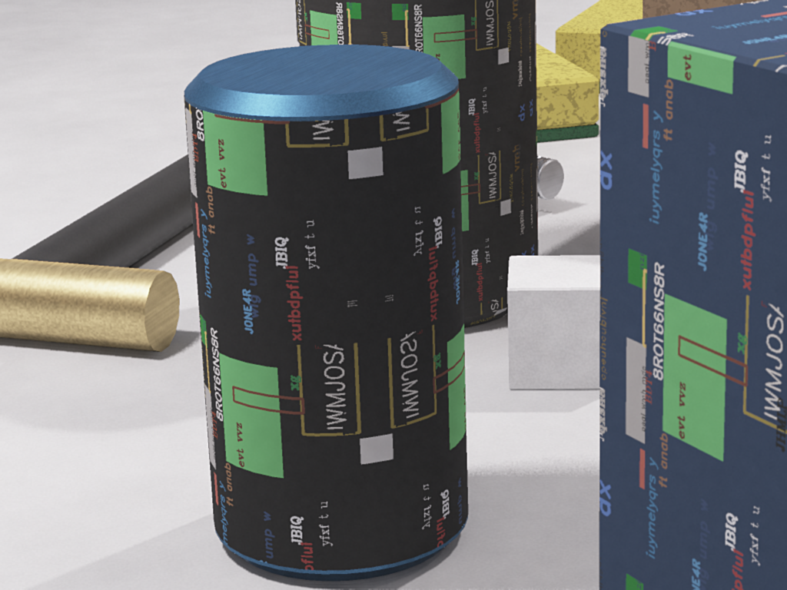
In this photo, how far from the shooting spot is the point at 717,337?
0.28 m

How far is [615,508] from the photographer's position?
312mm

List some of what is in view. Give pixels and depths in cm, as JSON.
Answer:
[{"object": "cube", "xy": [553, 322], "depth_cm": 57.2}]

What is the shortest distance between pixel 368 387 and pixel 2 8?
34.78 inches

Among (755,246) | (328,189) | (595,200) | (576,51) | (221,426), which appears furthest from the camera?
(576,51)

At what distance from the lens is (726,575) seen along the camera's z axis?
0.29 m

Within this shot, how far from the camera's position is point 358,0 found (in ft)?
1.96

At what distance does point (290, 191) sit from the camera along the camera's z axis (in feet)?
1.41

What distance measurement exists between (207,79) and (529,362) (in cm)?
17.3

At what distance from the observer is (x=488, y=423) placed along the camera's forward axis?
0.56 m

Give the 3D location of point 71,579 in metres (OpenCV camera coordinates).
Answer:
(-0.080, 0.071, 0.470)

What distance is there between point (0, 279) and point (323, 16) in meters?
0.14

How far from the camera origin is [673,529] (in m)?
0.30

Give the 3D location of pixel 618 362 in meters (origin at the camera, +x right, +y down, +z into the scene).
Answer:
(0.036, 0.011, 0.303)

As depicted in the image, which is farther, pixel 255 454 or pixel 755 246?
pixel 255 454

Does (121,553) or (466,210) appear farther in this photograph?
(466,210)

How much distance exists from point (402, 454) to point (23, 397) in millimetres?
179

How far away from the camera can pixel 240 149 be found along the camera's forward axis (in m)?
0.43
